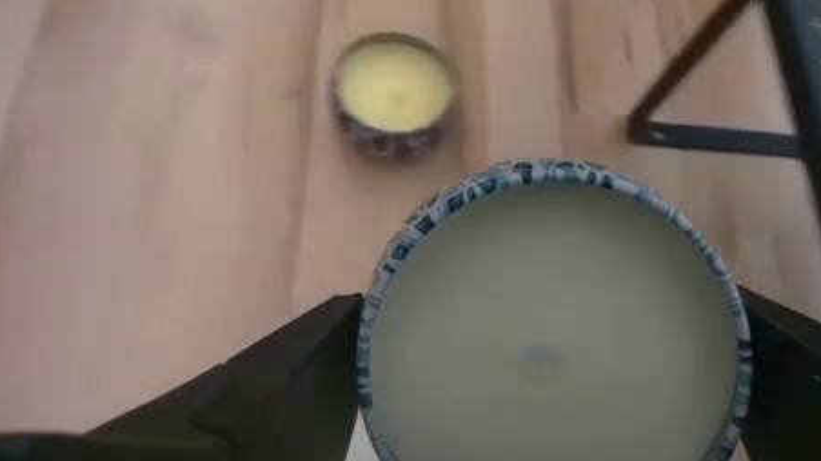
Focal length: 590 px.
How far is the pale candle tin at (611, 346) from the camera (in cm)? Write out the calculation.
Physical span: about 5.9 cm
Edge pixels: (358, 346), (749, 346)
Span in the image = 749 - 358 = 391 px
Depth = focal length * physical span / span in the image = 590 * 5.9 / 391 = 8.9 cm
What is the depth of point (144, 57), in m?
0.302
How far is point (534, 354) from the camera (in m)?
0.091
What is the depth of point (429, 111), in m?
0.281
